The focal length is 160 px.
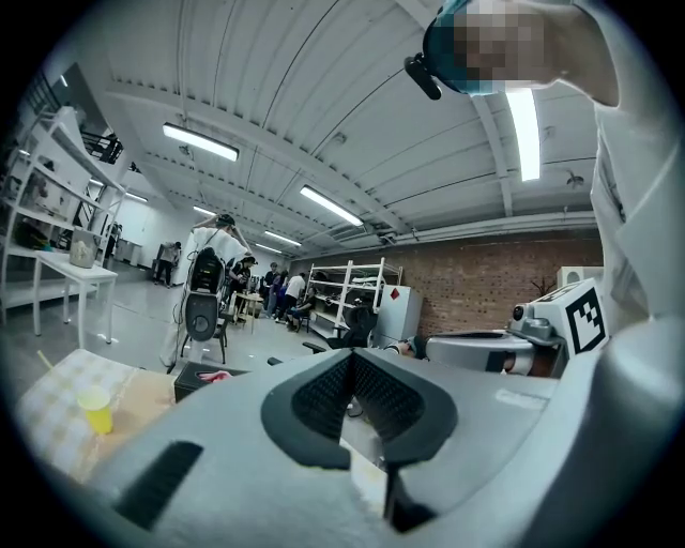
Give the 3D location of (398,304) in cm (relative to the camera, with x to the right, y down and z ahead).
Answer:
(83.1, 53.1, 245.1)

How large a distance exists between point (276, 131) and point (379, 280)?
8.889ft

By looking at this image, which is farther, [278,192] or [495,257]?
[278,192]

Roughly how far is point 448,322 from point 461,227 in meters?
1.51

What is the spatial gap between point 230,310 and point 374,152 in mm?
2654

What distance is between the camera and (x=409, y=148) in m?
1.52

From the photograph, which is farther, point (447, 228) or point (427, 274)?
point (427, 274)

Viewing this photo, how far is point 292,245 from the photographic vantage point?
502.8 centimetres

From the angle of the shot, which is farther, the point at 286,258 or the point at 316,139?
the point at 286,258

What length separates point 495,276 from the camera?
74.47 inches

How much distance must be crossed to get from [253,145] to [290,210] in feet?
6.18

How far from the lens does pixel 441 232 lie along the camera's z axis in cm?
241.0

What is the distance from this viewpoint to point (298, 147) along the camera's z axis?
177.4cm

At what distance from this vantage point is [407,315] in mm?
2357

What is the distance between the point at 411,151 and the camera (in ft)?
5.09

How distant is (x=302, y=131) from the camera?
1.53 m

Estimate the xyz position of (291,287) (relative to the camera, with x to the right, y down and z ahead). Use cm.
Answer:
(-134.1, 41.0, 388.2)
